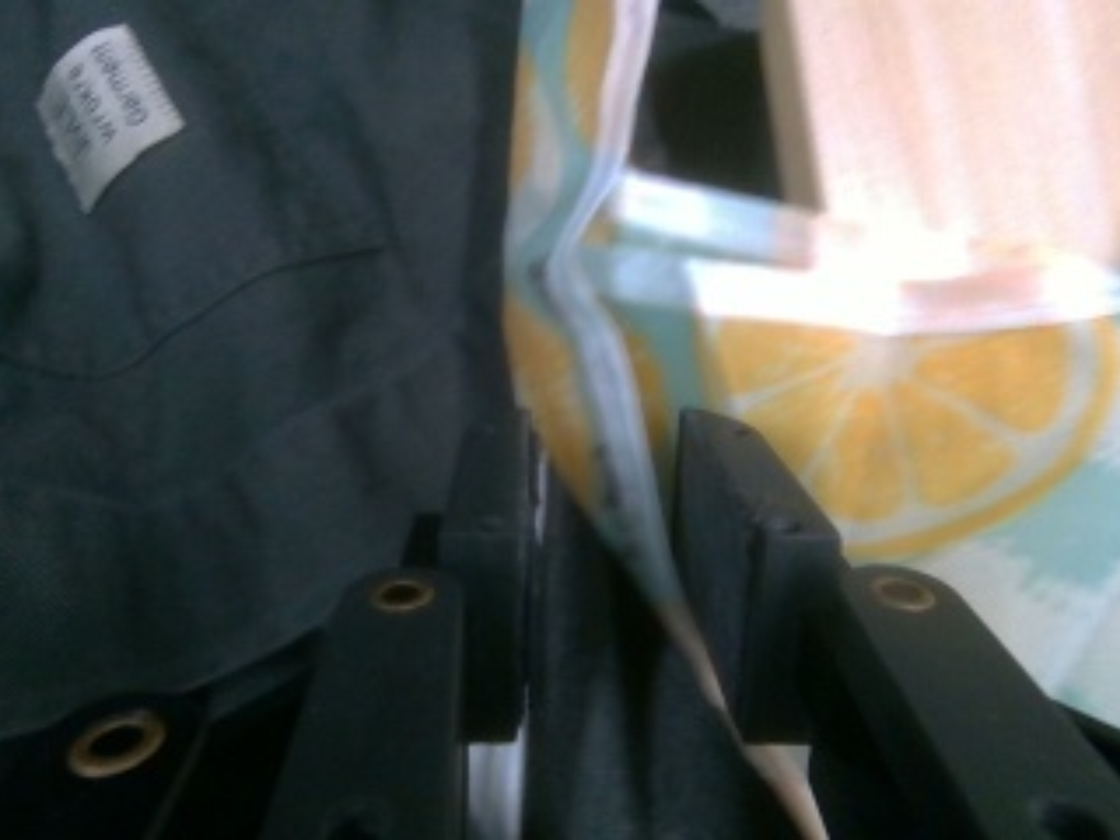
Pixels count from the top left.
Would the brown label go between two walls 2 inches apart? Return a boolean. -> not visible
What's the minimum gripper opening that fits around the white label in inches? Leave out the unit. -> 1.0
